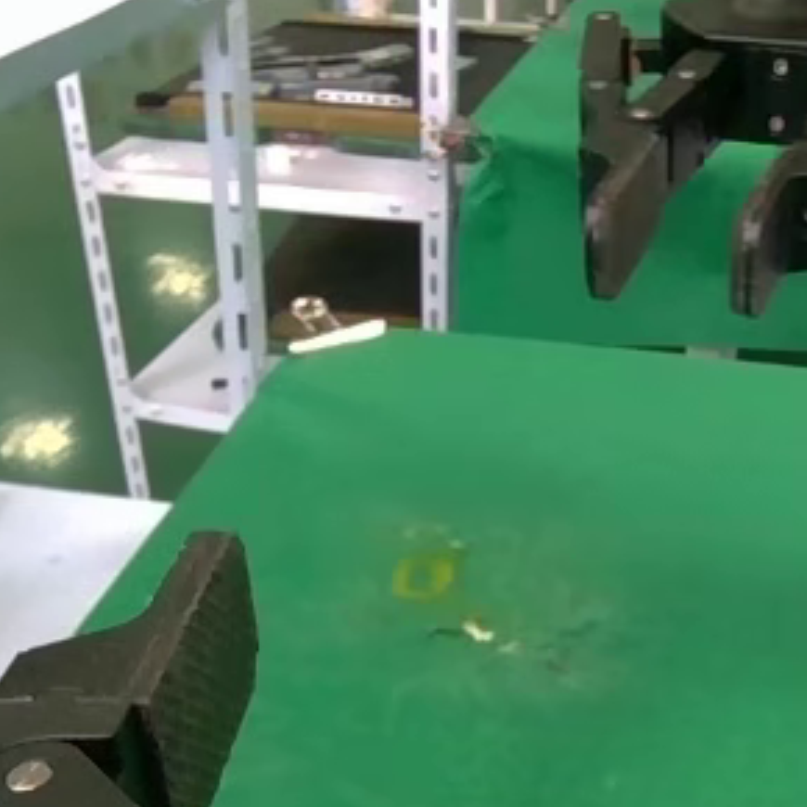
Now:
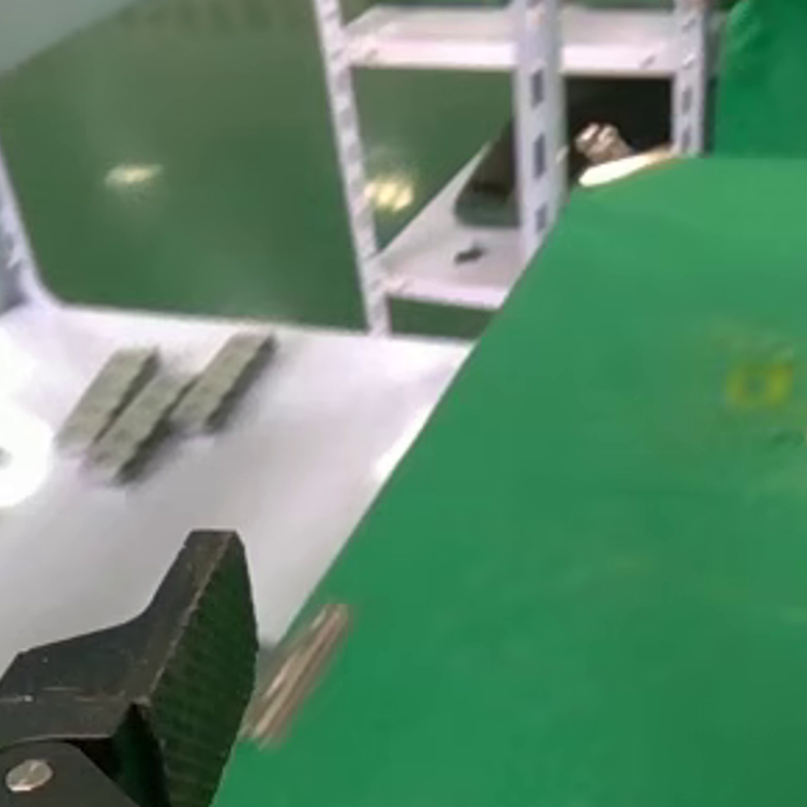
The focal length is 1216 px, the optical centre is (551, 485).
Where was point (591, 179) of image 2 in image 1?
[299, 349]
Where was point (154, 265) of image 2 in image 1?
out of view
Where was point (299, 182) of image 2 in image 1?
[70, 282]
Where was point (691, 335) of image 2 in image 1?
[370, 520]
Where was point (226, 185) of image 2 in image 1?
out of view
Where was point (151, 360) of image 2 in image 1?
out of view
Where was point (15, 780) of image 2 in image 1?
on the gripper
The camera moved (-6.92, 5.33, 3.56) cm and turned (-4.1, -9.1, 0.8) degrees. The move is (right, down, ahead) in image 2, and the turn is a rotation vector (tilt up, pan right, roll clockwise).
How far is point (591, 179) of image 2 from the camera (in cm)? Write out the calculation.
Same point in image 1: (299, 349)
Lens distortion: small
Without the rotation = (299, 349) rotated by (4.1, 9.1, -0.8) degrees = (492, 266)
Shift in x = 492 - 591 = -99 px
Pixels from centre = 492 - 551 = -59 px
Depth = (focal length · move right - pixels from centre · move ahead) / shift = (1216 · (-6.92) - (-59) · 3.56) / (-99) = (-8414.72 - (-210.04)) / (-99) = -8204.68 / (-99) = 82.9 cm
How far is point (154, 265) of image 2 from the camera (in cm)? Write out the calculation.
Same point in image 1: out of view, so can't triangulate
Depth ≈ 243.2 cm
